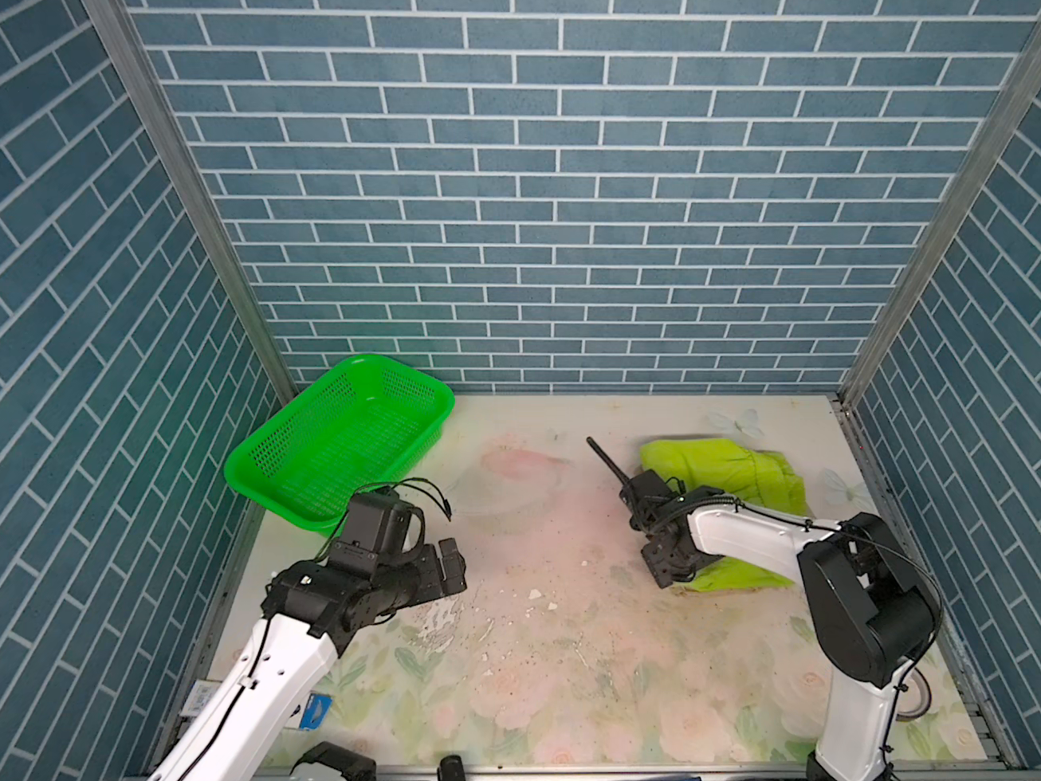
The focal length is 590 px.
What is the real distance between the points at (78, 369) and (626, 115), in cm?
79.7
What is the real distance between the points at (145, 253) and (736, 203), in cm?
90.1
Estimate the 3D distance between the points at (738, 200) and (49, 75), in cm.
93.1
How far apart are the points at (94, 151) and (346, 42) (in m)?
0.353
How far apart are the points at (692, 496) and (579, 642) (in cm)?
33.0
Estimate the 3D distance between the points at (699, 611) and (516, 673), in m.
0.306
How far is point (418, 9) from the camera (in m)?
0.758
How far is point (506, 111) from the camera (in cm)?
85.1
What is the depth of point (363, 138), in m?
0.885
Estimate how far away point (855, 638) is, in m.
0.507
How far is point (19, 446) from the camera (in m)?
0.628
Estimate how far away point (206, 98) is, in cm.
84.4
